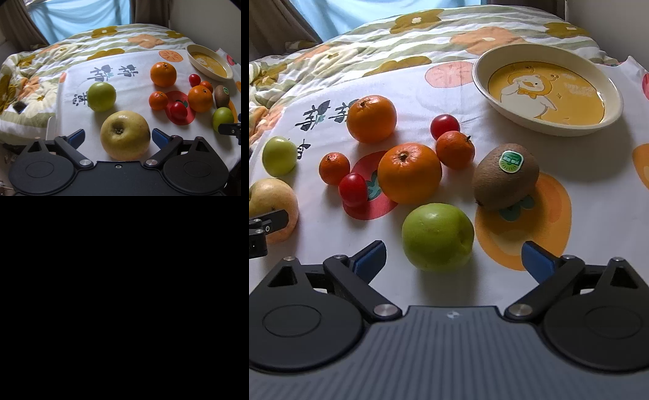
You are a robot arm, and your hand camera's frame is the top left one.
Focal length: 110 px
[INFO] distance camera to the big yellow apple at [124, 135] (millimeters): 129
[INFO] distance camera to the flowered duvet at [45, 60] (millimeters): 774
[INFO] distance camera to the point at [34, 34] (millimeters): 948
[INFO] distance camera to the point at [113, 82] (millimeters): 266
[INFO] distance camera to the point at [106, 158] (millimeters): 166
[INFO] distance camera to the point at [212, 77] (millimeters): 231
